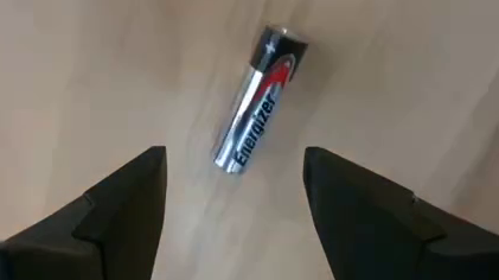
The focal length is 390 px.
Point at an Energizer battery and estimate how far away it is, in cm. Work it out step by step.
Position in the image: (258, 100)
Opposite edges: (238, 92), (274, 109)
Span in pixels = sqrt((274 - 238)^2 + (109 - 92)^2) = 40 px
Real span ≈ 1.4 cm
Depth = focal length * real span / span in pixels = 390 * 1.4 / 40 = 13.7 cm
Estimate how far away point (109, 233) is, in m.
0.060
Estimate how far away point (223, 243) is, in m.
0.164
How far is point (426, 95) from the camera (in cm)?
13.3
